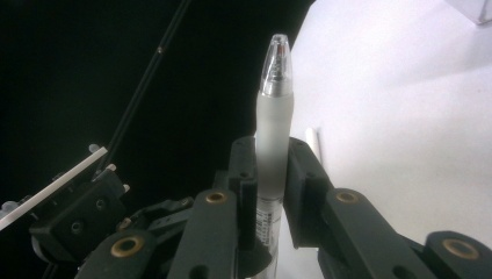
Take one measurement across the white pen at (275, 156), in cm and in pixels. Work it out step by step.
Real span: about 1.0 cm
Edges: (257, 156), (287, 157)
Apparent span = sqrt((287 - 257)^2 + (157 - 156)^2) = 30 px
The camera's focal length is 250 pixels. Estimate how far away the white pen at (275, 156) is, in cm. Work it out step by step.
Distance from the camera = focal length * real span / apparent span = 250 * 1.0 / 30 = 8.3 cm
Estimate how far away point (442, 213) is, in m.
0.132
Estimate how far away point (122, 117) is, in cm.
112.9
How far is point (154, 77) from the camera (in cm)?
116.1
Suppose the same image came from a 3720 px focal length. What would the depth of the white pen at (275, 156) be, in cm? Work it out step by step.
Distance from the camera = focal length * real span / apparent span = 3720 * 1.0 / 30 = 124.0 cm
